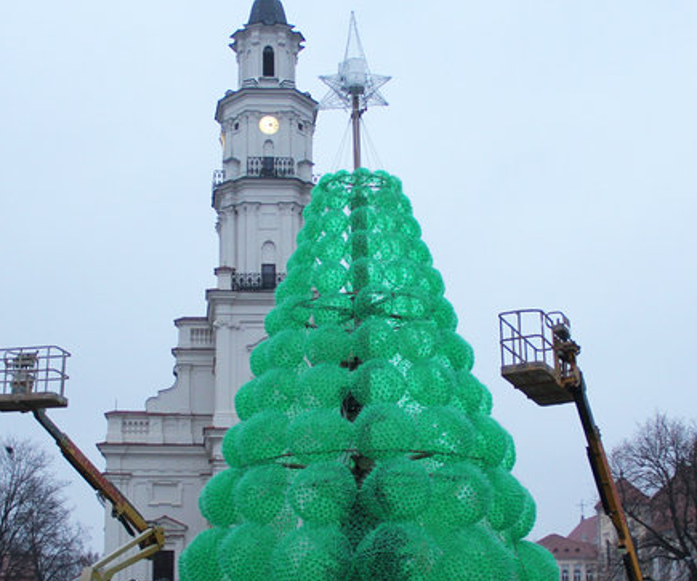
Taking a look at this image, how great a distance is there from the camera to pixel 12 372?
72.8ft

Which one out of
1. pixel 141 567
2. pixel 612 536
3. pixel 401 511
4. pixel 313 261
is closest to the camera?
pixel 401 511

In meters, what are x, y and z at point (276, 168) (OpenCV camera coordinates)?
(-3.51, -5.91, 54.77)

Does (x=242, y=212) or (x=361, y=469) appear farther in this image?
(x=242, y=212)

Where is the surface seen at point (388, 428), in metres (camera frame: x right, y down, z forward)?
(0.57, 1.95, 15.91)

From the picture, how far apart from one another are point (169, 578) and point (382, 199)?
115ft

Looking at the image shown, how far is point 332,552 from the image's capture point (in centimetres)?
1511

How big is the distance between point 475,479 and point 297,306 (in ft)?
13.8

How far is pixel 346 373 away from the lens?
16810mm

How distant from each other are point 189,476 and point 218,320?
7.42 metres

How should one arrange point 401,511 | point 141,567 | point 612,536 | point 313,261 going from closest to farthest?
1. point 401,511
2. point 313,261
3. point 141,567
4. point 612,536

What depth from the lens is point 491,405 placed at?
1838cm

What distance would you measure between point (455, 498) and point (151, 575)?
37002 mm

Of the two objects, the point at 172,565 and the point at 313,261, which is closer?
the point at 313,261

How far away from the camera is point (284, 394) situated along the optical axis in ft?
56.2

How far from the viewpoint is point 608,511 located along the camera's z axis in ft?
62.0

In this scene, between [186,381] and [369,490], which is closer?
[369,490]

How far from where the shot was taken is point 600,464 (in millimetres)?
18471

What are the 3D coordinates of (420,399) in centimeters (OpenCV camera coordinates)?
(107, 162, 1670)

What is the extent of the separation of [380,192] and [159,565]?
3514 cm

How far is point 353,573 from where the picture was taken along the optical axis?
15.5 metres

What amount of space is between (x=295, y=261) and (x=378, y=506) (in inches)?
192

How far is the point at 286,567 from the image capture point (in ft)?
49.1
